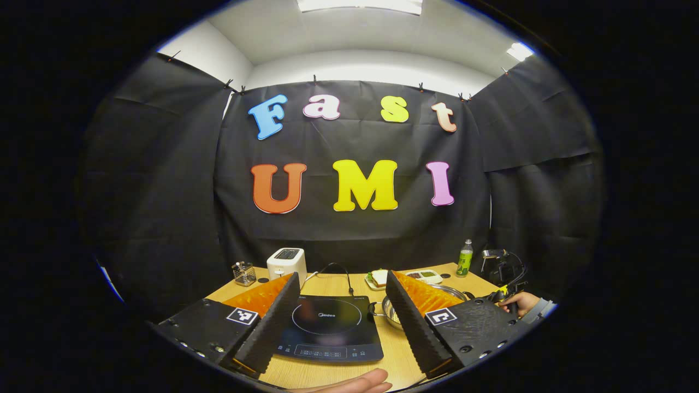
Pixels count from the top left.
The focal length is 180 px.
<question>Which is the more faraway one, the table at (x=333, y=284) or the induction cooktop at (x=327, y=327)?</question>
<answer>Probably the table.</answer>
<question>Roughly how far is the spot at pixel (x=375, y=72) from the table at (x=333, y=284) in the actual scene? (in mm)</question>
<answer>Around 1717 mm, point to point.</answer>
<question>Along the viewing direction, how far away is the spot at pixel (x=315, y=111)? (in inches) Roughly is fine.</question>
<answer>About 36 in from the camera.</answer>
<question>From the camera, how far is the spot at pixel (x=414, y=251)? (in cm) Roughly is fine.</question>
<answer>About 86 cm.</answer>
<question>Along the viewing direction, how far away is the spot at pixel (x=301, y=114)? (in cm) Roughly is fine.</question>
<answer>Around 91 cm.</answer>
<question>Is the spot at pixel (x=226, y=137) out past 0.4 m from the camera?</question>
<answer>yes</answer>
